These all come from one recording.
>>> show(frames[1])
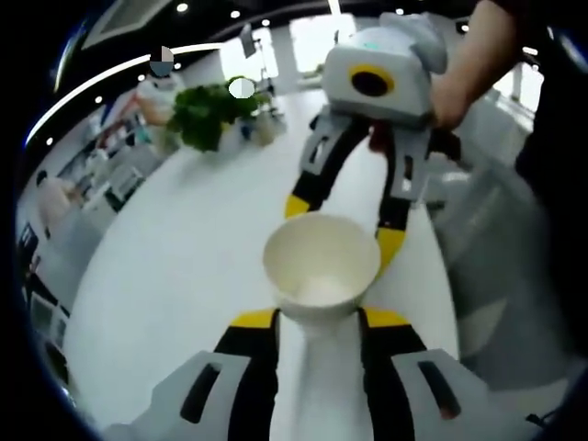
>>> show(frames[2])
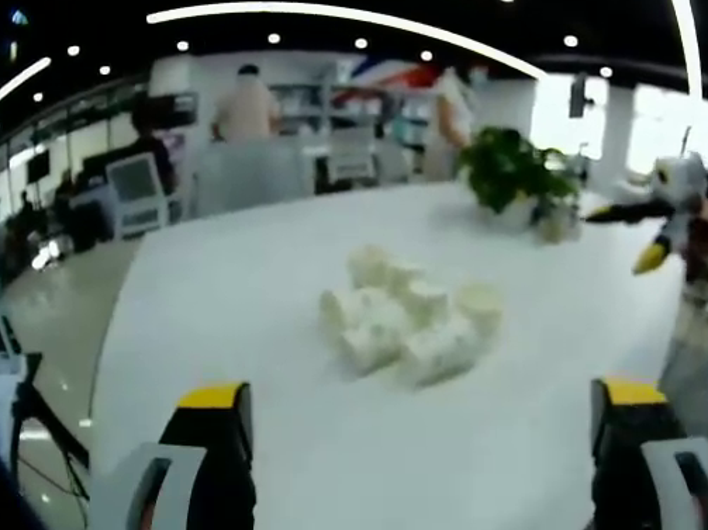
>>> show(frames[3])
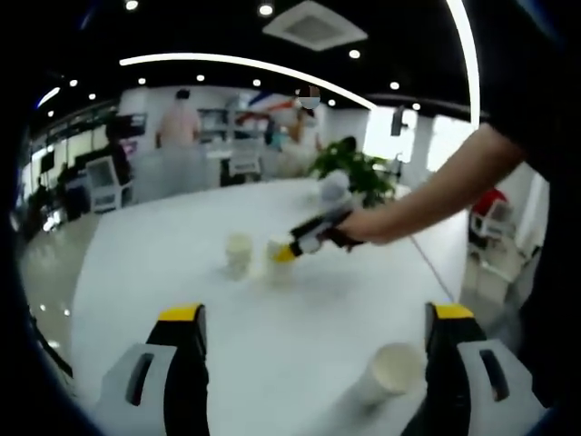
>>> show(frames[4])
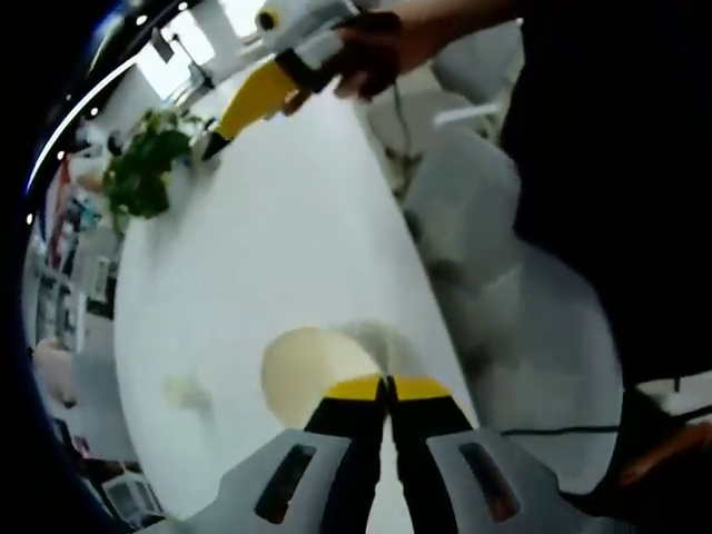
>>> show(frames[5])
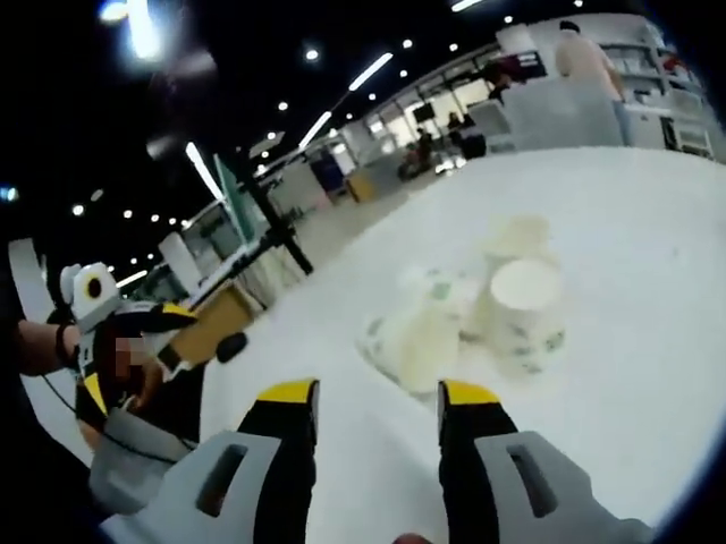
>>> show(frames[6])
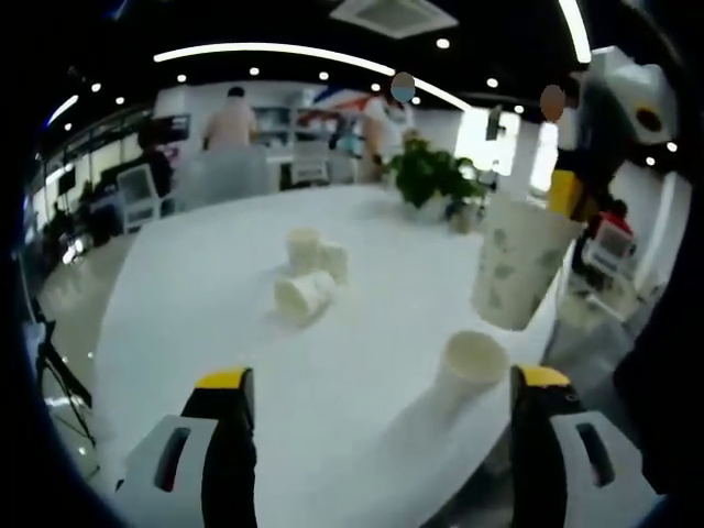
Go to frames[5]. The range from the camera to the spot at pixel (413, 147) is 4791 mm.
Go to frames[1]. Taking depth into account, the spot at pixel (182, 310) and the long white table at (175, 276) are 83 mm apart.
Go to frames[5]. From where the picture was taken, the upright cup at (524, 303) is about 124 mm away.
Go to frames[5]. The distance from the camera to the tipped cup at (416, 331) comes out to 182 mm.
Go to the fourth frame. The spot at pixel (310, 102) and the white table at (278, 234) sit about 432 mm from each other.
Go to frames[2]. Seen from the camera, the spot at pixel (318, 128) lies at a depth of 4671 mm.
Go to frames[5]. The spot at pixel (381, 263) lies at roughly 468 mm from the camera.
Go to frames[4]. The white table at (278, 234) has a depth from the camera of 384 mm.
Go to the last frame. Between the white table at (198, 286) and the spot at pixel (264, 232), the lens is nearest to the white table at (198, 286).
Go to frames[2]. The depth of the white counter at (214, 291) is 559 mm.
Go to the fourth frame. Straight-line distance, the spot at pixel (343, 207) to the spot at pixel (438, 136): 197 mm.
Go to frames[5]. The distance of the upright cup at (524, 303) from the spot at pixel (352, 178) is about 5305 mm.
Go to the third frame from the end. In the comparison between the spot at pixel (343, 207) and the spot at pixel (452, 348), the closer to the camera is the spot at pixel (452, 348).
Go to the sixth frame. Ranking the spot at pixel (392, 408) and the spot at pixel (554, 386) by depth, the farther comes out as the spot at pixel (392, 408).
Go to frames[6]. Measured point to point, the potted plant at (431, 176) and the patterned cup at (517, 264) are 683 mm apart.
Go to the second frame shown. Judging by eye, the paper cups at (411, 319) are 375 mm from the camera.
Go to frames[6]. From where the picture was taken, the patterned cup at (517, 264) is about 127 mm away.
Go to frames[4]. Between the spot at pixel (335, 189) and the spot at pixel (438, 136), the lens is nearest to the spot at pixel (438, 136).
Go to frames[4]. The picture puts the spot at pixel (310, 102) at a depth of 517 mm.
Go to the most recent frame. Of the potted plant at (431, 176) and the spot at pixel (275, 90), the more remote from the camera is the spot at pixel (275, 90).
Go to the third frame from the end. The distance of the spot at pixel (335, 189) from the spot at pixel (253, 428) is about 436 mm.
